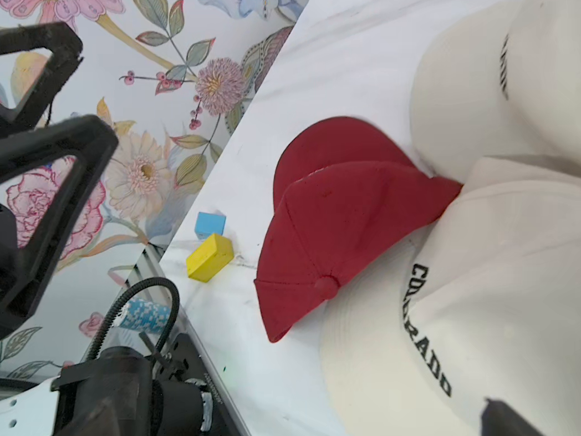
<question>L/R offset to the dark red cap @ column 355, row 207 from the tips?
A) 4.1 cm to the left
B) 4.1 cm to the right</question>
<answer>B)</answer>
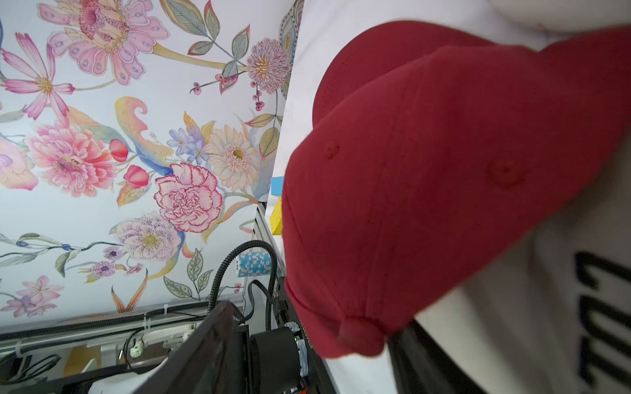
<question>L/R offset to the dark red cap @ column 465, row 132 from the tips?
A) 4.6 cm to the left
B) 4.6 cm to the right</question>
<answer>B)</answer>
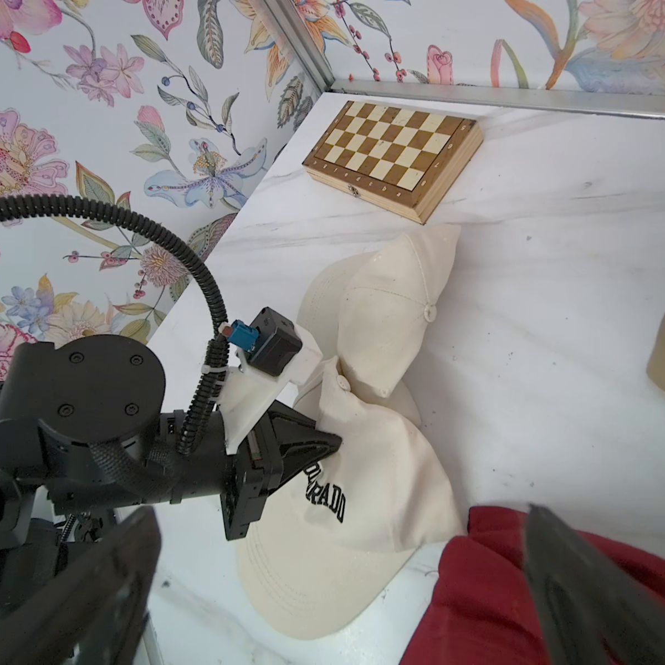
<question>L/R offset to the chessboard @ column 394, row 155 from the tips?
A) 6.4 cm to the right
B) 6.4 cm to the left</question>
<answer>A)</answer>
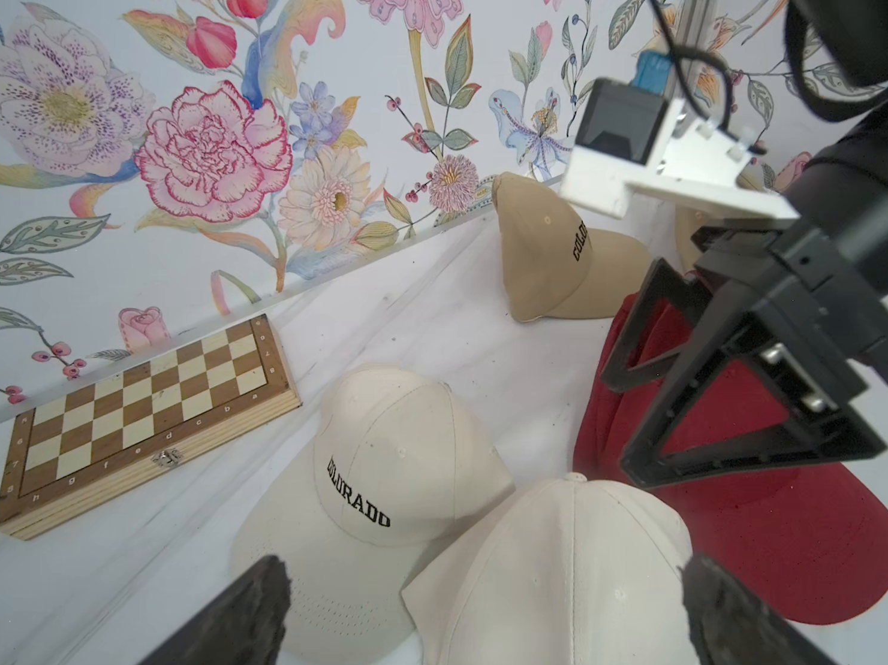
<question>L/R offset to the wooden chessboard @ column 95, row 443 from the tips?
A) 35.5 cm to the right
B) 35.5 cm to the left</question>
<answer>B)</answer>
